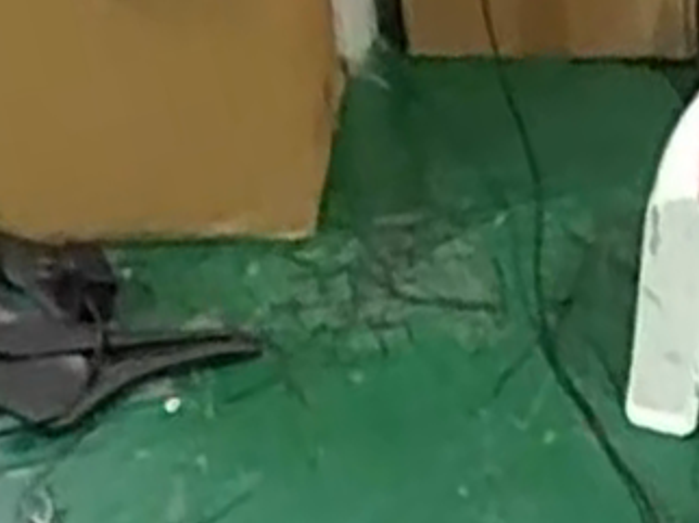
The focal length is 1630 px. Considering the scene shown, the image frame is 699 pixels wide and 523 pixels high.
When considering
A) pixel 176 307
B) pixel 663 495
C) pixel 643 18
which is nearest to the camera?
pixel 663 495

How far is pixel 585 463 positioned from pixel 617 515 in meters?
0.065

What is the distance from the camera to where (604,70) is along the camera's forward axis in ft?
5.372

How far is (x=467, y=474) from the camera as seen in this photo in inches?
47.38

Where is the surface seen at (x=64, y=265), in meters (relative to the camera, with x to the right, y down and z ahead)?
(-0.244, 0.005, 1.429)

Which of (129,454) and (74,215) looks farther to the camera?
(74,215)

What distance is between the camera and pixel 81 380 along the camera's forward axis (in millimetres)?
1307

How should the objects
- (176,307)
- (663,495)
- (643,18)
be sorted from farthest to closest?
(643,18), (176,307), (663,495)

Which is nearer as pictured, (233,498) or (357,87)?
(233,498)

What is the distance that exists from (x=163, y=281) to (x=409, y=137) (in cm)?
31.3

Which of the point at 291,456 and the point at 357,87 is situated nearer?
the point at 291,456

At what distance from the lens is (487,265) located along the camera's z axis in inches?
55.37

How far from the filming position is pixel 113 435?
1.260 m

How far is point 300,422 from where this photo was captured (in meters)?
1.265

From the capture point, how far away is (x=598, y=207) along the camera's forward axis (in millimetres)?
1421

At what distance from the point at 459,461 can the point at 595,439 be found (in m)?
0.107

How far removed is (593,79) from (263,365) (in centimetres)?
49.6

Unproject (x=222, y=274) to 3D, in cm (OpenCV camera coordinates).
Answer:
(-10.9, 1.2, 142.3)

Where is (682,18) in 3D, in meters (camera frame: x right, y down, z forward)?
(0.345, -0.252, 1.689)

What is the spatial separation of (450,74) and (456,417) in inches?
20.61

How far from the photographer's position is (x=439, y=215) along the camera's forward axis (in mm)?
1490

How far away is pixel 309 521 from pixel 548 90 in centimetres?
58.6

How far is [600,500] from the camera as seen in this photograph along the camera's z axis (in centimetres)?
114.3
